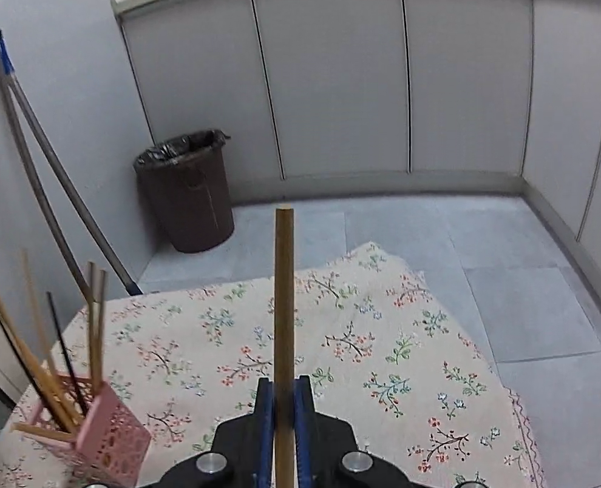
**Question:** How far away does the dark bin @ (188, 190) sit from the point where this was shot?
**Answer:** 95.5 centimeters

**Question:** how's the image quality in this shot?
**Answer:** it's a bit soft and grainy, but the main things are still easy to make out.

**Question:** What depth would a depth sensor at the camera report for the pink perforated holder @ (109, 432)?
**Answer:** 26.3 centimeters

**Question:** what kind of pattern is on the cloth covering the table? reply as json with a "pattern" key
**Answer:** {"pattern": "floral"}

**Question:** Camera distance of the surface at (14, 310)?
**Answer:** 53.1 centimeters

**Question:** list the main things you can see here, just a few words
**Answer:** chopsticks, pink holder, tablecloth, dark bin, long poles, gripper

